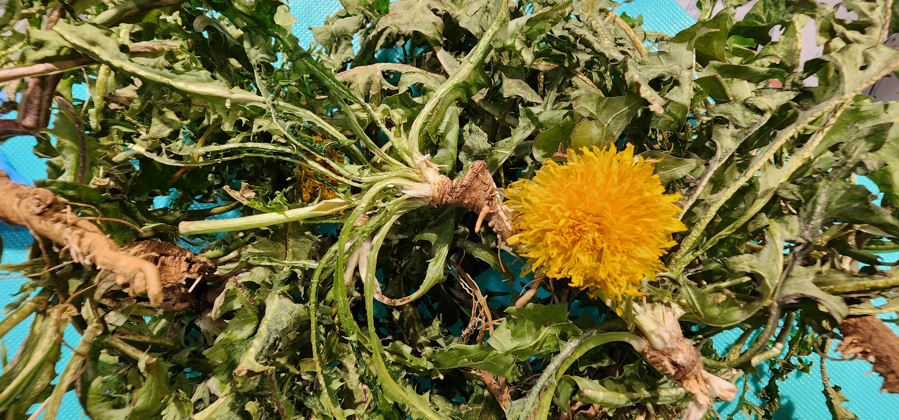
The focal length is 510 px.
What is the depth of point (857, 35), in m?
0.117
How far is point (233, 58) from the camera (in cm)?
13.5
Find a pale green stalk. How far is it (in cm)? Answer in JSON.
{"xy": [264, 217], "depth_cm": 11.9}
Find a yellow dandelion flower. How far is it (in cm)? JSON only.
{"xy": [596, 221], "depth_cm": 10.5}
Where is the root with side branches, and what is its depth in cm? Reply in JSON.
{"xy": [473, 197], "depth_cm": 12.7}
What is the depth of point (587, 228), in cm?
10.5
